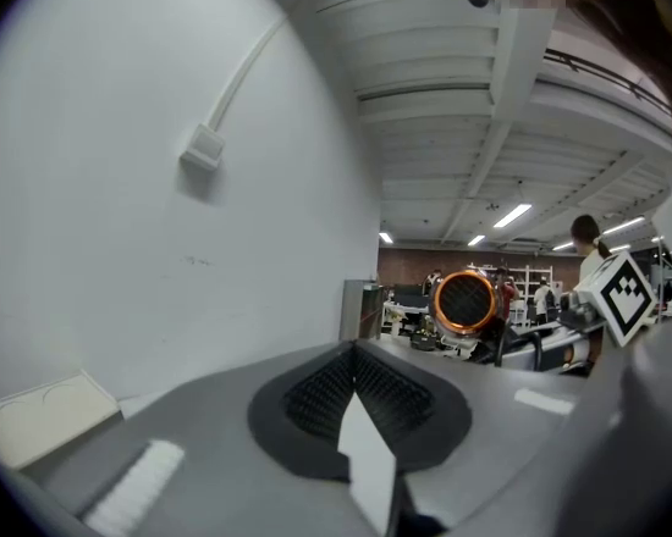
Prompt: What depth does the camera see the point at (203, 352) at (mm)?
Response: around 414 mm

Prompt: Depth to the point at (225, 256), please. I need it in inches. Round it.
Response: around 18 in

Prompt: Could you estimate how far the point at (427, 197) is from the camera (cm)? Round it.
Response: around 295 cm

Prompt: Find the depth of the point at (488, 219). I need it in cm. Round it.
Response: around 313 cm

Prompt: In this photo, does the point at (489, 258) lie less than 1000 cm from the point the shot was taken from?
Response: yep

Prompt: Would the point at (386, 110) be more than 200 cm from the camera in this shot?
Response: nope

